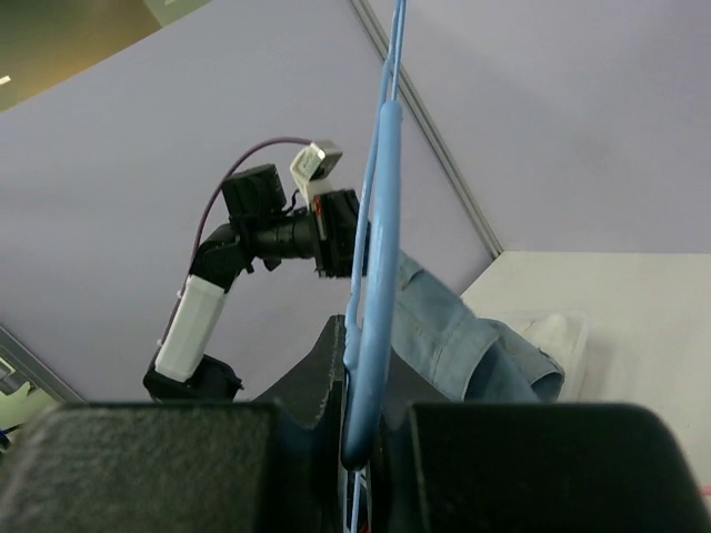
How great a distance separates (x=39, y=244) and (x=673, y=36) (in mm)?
1108

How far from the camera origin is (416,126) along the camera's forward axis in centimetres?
116.1

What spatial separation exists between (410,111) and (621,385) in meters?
0.81

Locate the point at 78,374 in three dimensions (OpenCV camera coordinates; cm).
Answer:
(-53.7, 19.8, 82.1)

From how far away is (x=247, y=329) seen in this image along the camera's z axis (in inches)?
38.51

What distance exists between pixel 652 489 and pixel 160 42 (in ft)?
3.42

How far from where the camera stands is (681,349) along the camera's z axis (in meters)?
0.71

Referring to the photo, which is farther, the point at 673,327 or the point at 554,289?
the point at 554,289

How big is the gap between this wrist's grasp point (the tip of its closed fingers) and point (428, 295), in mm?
363

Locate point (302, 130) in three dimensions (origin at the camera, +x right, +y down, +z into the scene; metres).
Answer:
(-0.133, -0.328, 1.011)

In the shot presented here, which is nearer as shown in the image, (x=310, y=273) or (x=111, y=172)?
(x=111, y=172)

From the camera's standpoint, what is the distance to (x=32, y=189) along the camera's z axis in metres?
0.77

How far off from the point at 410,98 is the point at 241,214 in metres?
0.77

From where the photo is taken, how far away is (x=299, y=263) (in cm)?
102.6

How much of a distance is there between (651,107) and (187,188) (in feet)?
2.89

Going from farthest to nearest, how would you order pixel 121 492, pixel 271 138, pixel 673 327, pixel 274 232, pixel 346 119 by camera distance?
1. pixel 346 119
2. pixel 271 138
3. pixel 673 327
4. pixel 274 232
5. pixel 121 492

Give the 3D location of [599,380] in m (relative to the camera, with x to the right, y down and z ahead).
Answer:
(0.414, 0.189, 0.746)

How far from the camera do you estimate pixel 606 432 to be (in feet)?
0.11

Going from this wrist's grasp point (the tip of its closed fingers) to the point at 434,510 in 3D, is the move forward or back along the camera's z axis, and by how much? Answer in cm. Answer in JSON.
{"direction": "back", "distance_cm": 11.4}

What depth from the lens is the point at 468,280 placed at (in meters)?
1.29

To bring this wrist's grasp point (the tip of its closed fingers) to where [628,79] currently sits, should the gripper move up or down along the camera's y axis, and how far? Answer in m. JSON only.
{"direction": "up", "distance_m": 0.348}

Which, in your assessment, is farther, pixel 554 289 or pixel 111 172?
pixel 554 289

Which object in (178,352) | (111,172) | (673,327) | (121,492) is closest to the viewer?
(121,492)

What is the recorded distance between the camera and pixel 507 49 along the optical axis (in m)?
0.86

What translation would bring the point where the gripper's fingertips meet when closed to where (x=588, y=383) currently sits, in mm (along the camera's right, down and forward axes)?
(399, 177, 602)

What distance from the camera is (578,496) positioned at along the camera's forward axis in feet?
0.10

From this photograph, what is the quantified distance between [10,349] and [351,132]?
825 millimetres
